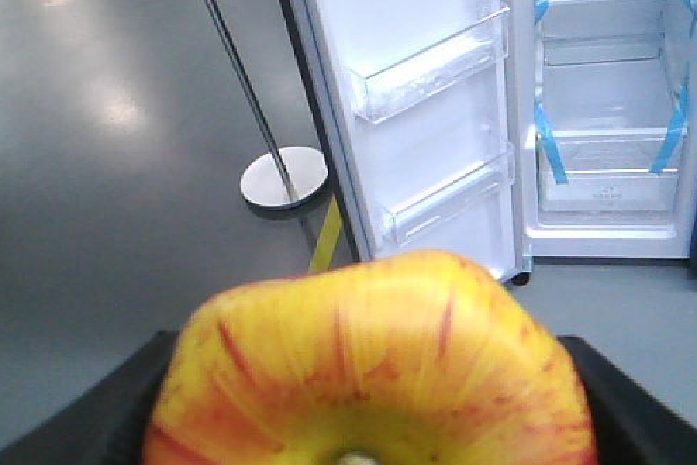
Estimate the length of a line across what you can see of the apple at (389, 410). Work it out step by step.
True span ≈ 5.8 cm
Endpoints: (154, 410), (587, 410)
Span in the image = 587 − 154 = 433 px
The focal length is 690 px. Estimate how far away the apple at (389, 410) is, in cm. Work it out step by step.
Depth = focal length × true span / span in the image = 690 × 5.8 / 433 = 9.2 cm
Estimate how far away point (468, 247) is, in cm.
145.1
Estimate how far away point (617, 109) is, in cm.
154.2
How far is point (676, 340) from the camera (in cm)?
145.6
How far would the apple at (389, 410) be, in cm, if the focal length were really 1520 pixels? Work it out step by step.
Depth = focal length × true span / span in the image = 1520 × 5.8 / 433 = 20.4 cm
